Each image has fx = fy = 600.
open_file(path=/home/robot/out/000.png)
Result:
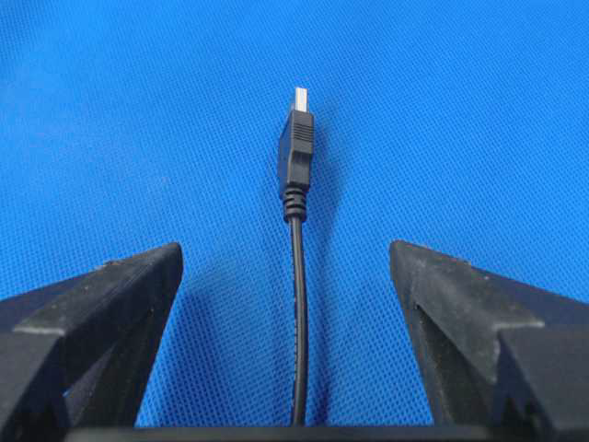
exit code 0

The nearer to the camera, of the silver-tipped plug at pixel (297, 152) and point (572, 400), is point (572, 400).
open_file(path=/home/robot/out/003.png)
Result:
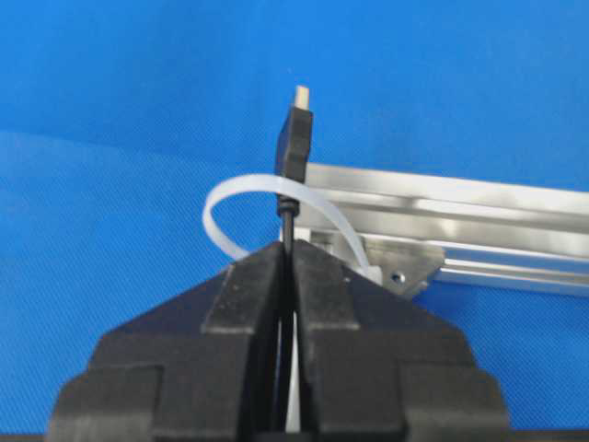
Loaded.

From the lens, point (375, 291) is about 11.1 centimetres away.
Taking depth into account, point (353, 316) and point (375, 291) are 1.3 centimetres apart.
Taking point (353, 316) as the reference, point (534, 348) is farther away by 10.7 centimetres.
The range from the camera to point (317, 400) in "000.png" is 16.1 centimetres.
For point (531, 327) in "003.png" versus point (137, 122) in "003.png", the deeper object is point (137, 122) in "003.png".
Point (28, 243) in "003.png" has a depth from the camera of 21.9 centimetres.
